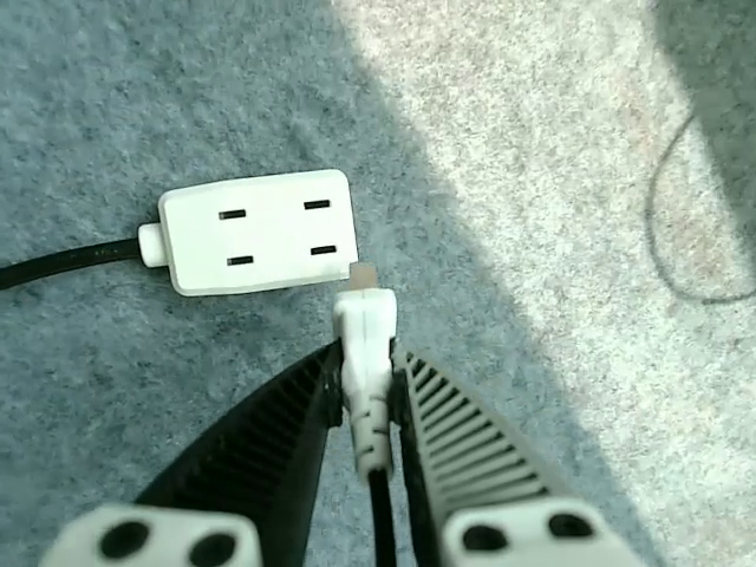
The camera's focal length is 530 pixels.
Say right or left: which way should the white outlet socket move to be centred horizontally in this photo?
Right.
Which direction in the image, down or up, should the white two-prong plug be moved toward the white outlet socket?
Up.
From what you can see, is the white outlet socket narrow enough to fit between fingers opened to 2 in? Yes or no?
Yes.
